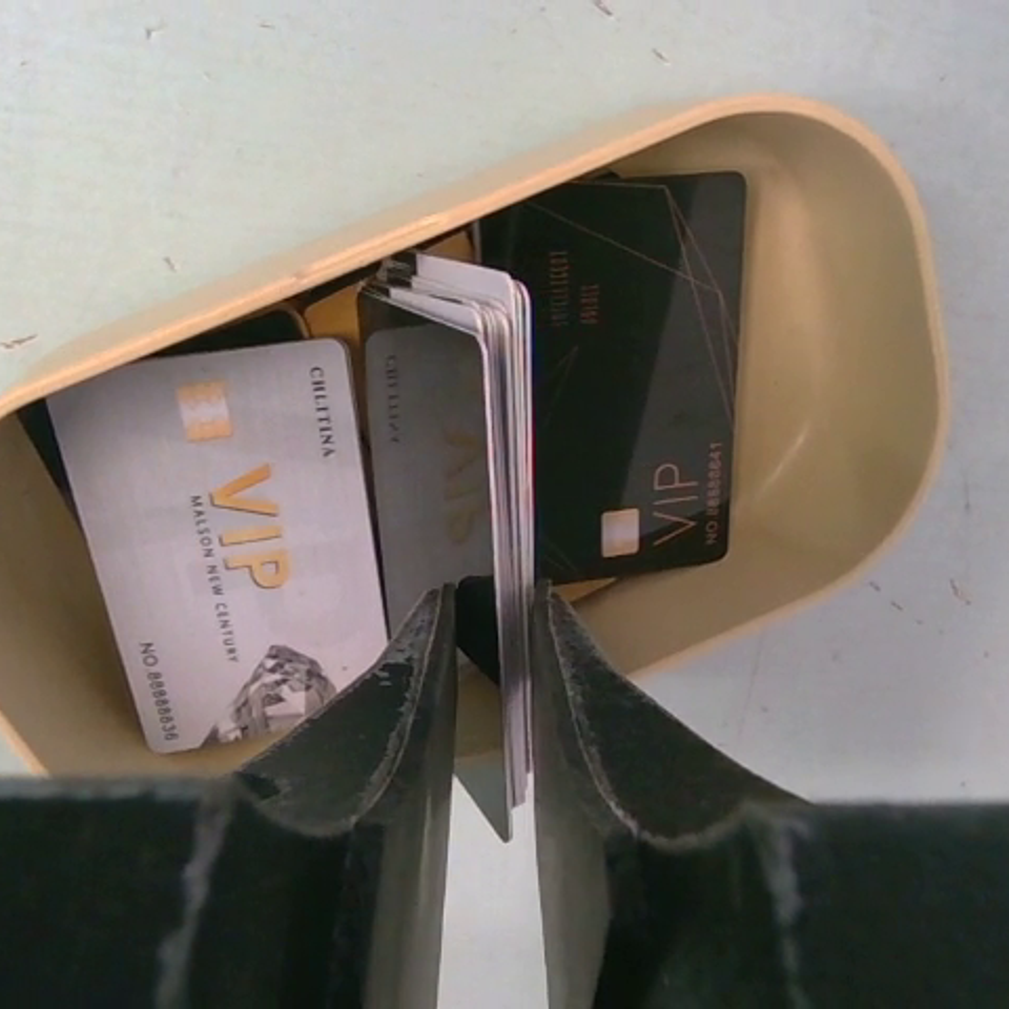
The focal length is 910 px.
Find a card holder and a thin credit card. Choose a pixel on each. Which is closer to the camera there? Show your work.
Card holder: at (843, 345), depth: about 19.8 cm
Thin credit card: at (621, 246), depth: about 17.6 cm
Comparison: 17.6 < 19.8
Closer: thin credit card
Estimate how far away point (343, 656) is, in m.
0.193
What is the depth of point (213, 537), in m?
0.177
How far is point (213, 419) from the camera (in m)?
0.168
